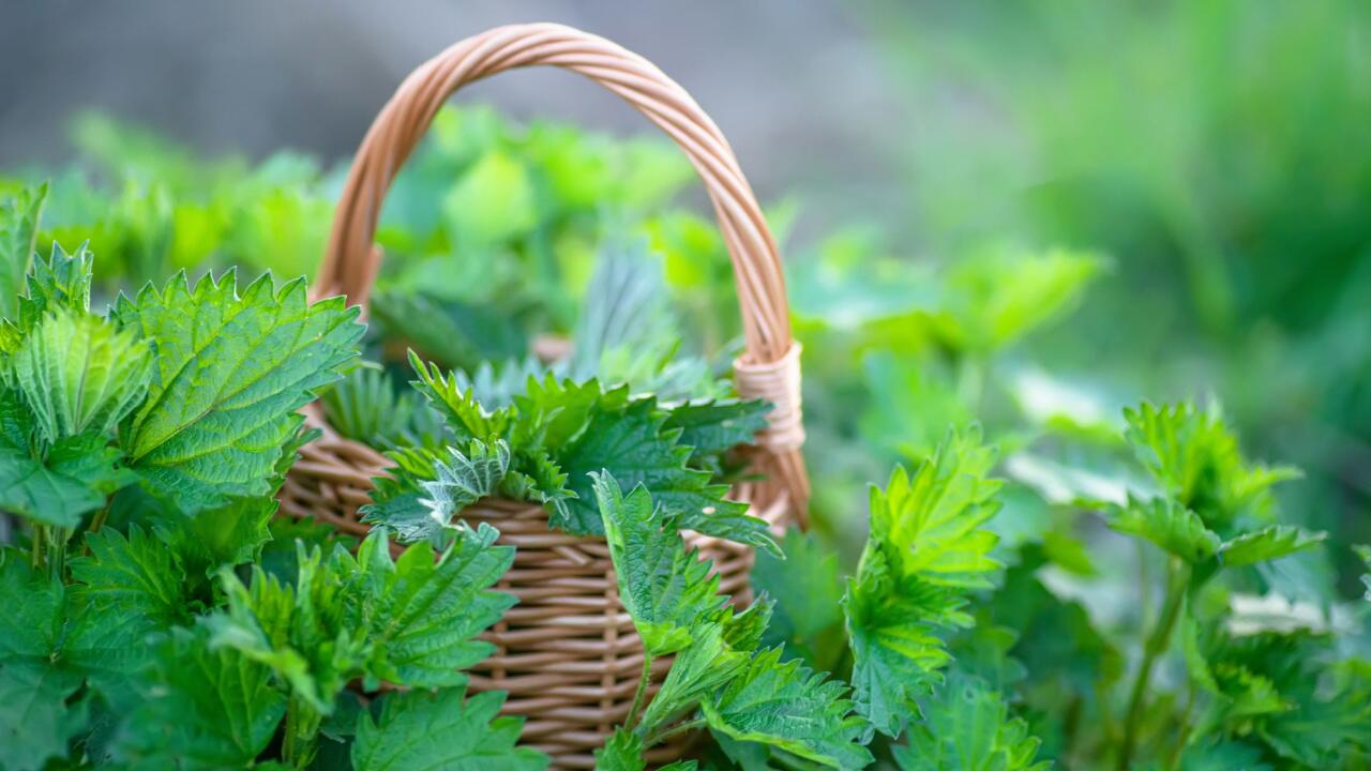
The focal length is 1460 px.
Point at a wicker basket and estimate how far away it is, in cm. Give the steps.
Location: (556, 569)
Endpoints: (550, 25), (583, 766)
Size in pixels = sqrt((583 - 550)^2 + (766 - 25)^2) = 742 px
Actual size ≈ 27.2 cm
Depth = focal length * actual size / size in pixels = 1460 * 27.2 / 742 = 53.5 cm
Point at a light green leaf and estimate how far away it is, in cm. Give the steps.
Location: (917, 575)
Endpoints: (876, 728), (967, 429)
Size in pixels = sqrt((967 - 876)^2 + (728 - 429)^2) = 313 px
Actual size ≈ 11.2 cm
Depth = focal length * actual size / size in pixels = 1460 * 11.2 / 313 = 52.2 cm
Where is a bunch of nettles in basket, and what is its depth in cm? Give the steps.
Location: (563, 421)
Endpoints: (346, 434), (765, 405)
Size in pixels = sqrt((765 - 346)^2 + (434 - 405)^2) = 420 px
Actual size ≈ 15.0 cm
Depth = focal length * actual size / size in pixels = 1460 * 15.0 / 420 = 52.1 cm
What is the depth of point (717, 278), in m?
0.740
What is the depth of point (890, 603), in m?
0.526
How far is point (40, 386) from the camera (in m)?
0.464
